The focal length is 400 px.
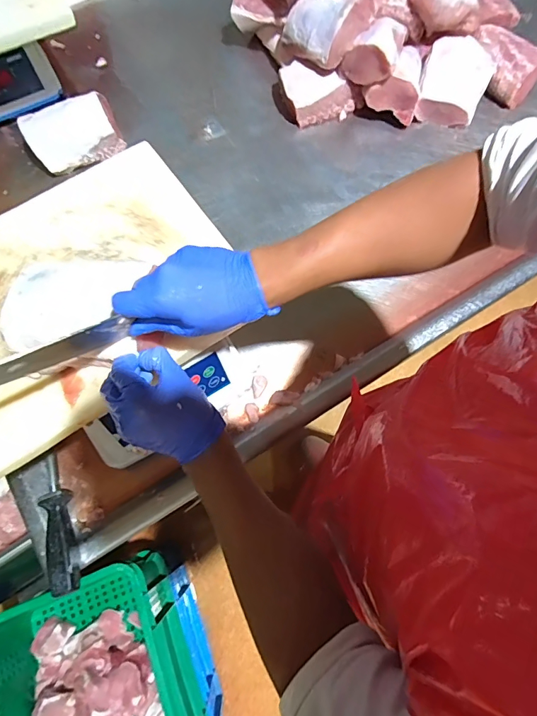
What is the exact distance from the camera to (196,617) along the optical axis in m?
1.206

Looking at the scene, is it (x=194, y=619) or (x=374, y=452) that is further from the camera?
(x=194, y=619)

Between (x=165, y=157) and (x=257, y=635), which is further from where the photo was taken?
(x=165, y=157)

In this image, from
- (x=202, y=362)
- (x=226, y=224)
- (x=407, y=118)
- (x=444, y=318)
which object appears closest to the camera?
(x=202, y=362)

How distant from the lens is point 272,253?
0.359m

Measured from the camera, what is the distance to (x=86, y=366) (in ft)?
1.443

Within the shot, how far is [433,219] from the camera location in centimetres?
33.4

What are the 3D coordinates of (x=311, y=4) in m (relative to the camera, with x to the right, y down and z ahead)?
(0.084, -0.692, 0.786)

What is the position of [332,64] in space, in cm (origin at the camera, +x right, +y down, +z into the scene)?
(12.5, -57.0, 77.8)

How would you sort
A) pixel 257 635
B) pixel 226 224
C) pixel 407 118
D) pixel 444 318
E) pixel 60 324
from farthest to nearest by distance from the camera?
pixel 407 118 → pixel 226 224 → pixel 444 318 → pixel 60 324 → pixel 257 635

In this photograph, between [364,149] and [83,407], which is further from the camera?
[364,149]

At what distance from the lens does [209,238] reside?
0.501m

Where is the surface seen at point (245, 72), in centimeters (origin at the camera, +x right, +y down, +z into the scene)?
(-5.2, -63.4, 88.9)

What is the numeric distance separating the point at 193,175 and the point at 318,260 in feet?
1.728

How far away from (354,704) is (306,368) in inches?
17.16

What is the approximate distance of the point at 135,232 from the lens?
1.662ft

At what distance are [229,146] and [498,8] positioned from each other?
0.688 meters

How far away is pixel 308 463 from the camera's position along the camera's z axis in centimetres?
140.5

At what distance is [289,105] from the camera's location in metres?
0.810

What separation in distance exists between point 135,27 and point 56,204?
0.708 metres

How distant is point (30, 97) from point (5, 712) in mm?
1272

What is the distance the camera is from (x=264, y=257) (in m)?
0.360
